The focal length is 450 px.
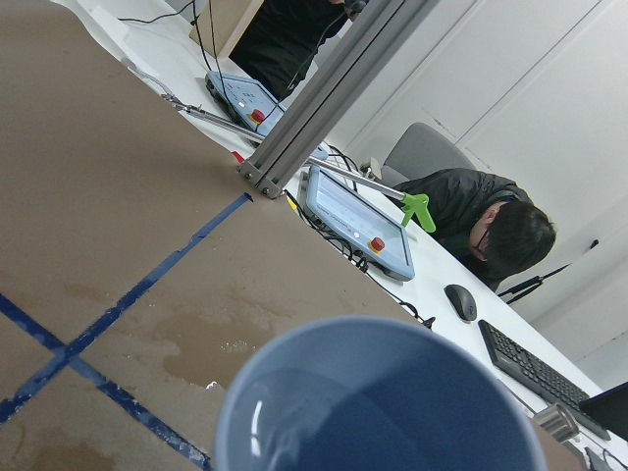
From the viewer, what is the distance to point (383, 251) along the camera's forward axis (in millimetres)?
983

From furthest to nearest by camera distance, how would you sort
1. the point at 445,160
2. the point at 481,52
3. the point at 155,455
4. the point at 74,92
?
the point at 481,52 > the point at 445,160 > the point at 74,92 > the point at 155,455

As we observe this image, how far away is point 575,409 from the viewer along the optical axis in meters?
1.121

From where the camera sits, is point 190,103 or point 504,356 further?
point 504,356

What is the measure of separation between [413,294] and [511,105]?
1.725m

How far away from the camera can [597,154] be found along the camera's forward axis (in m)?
2.319

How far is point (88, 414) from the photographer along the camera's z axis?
0.978ft

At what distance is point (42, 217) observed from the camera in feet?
1.253

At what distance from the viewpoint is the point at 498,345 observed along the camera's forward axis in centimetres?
108.0

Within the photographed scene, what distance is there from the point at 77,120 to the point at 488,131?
2.269m

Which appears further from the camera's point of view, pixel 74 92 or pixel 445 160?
pixel 445 160

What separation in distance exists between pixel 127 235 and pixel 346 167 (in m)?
0.893

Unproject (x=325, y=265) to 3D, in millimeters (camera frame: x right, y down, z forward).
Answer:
(14, 44, 630)

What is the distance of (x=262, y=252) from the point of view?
553 millimetres

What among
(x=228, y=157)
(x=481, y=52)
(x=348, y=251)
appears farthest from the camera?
(x=481, y=52)

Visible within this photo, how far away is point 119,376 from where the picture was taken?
33.0 centimetres

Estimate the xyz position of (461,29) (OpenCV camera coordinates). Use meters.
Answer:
(0.725, -1.010, 2.244)

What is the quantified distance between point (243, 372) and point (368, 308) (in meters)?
0.438

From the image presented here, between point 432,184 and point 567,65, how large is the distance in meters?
1.244

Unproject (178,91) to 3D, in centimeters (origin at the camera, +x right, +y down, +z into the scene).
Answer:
(-28.7, -29.8, 95.0)

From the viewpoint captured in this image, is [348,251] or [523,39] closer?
[348,251]

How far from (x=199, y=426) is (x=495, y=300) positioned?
119.5 centimetres

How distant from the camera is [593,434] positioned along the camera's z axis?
1121mm
